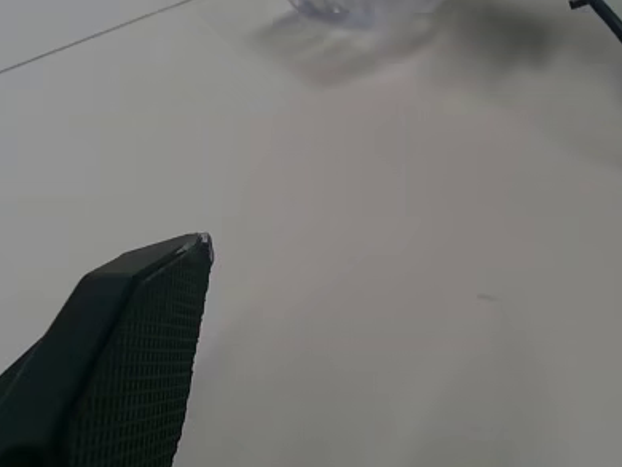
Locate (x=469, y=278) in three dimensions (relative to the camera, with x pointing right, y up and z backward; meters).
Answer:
(0.057, -0.016, -0.225)

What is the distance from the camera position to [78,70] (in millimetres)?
291

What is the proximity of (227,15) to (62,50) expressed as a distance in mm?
88

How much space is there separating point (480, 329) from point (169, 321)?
14.4 centimetres

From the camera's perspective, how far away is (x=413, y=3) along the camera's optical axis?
30.1 cm

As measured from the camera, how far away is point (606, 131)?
29.9cm

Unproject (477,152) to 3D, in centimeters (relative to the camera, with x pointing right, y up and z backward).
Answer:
(7.6, 3.7, -28.0)

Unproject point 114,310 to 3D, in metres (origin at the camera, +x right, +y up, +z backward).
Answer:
(-0.022, -0.008, -0.073)

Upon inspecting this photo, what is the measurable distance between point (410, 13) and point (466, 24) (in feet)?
0.234

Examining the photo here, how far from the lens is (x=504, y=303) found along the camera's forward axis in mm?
217

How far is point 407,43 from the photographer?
13.47 inches

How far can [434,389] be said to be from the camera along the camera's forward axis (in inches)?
7.40

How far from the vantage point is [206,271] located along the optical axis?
10.4 cm

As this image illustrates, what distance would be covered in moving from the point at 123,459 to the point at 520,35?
1.153 feet

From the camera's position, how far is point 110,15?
32.9 cm

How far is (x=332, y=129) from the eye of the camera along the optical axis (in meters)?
0.282

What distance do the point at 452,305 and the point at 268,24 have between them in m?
0.200
